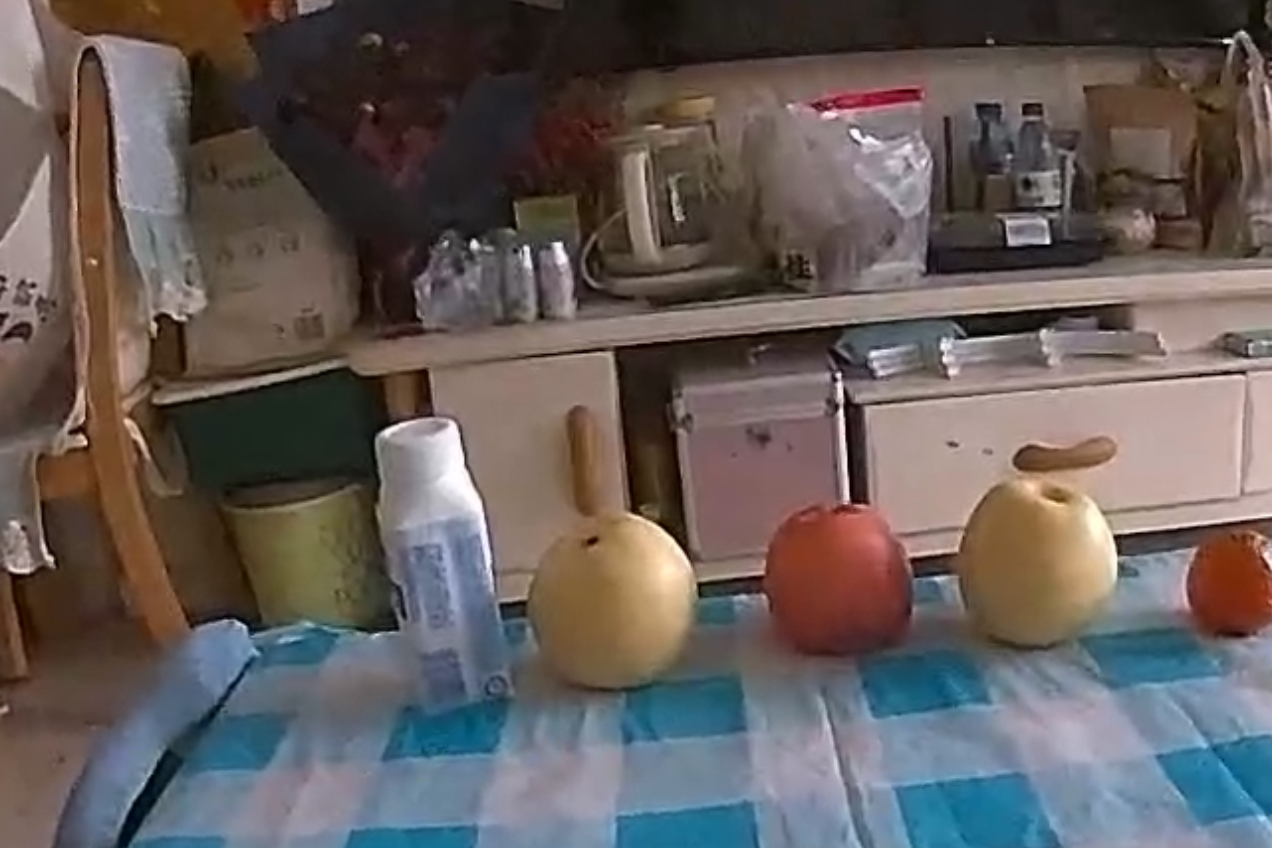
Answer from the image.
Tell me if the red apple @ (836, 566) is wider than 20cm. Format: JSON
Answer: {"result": false}
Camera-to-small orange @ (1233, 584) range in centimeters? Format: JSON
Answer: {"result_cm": 56}
